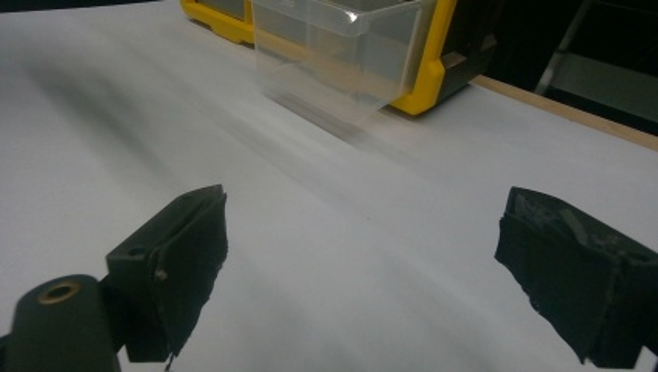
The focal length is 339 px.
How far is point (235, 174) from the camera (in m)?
0.234
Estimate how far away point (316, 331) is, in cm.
15.5
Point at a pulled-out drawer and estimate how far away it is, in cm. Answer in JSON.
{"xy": [341, 53], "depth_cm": 22.7}
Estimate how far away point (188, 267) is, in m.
0.073
